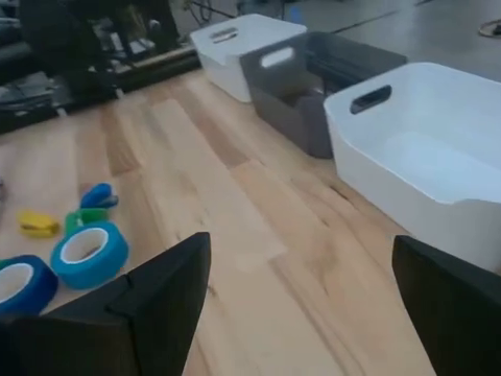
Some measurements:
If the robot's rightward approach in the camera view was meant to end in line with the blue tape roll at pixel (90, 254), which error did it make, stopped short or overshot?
overshot

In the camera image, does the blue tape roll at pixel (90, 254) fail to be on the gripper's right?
yes

